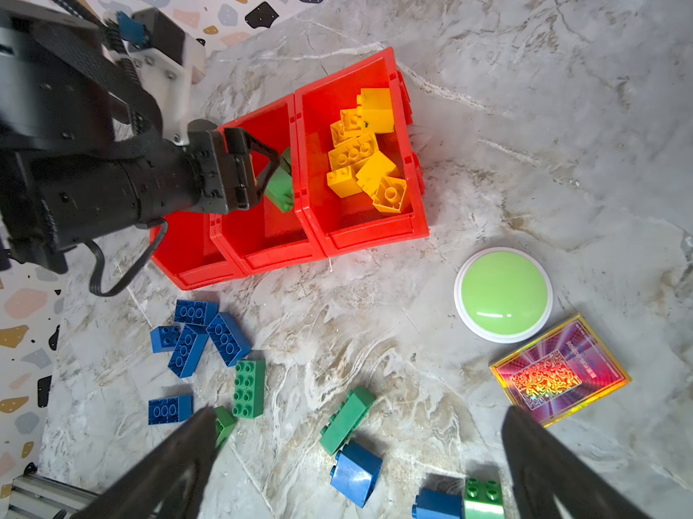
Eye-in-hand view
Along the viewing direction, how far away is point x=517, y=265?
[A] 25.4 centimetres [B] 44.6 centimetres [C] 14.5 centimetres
A
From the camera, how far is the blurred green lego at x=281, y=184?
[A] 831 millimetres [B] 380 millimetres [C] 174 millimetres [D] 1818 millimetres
B
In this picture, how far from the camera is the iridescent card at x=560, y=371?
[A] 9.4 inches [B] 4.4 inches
A
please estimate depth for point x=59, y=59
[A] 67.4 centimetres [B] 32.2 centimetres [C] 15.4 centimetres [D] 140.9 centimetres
C
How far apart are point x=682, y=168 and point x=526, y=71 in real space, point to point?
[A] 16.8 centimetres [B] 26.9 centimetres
A
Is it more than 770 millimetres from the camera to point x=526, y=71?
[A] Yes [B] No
B
